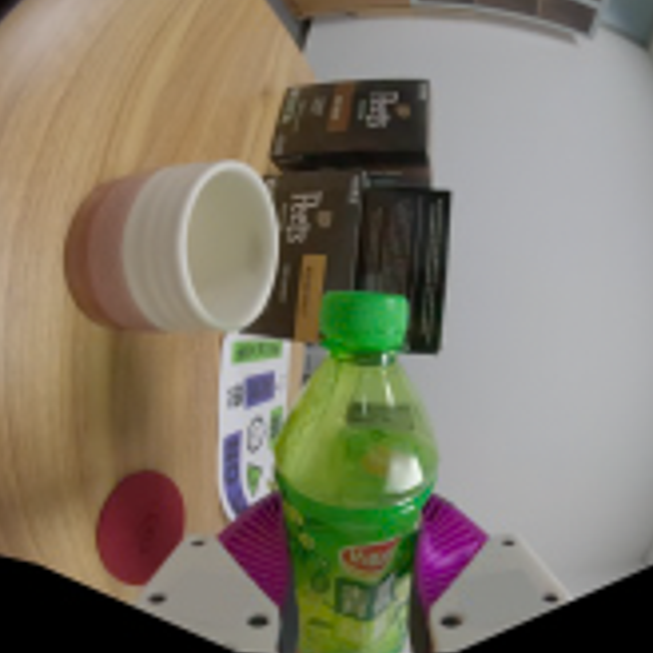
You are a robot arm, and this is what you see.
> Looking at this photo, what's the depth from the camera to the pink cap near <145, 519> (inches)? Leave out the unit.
7.1
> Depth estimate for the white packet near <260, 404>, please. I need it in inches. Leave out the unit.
13.5
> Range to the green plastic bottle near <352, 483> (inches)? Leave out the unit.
3.4
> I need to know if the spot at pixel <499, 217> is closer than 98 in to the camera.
Yes.
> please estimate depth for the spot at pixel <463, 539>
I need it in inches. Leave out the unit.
3.5
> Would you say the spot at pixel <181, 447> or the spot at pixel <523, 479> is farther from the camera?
spot at pixel <523, 479>
